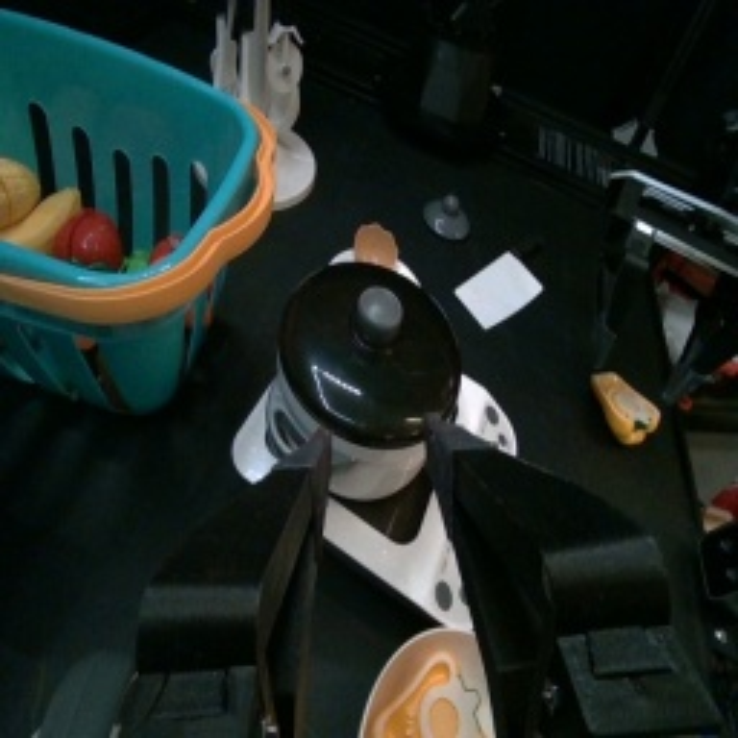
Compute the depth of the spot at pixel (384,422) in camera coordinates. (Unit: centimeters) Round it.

22

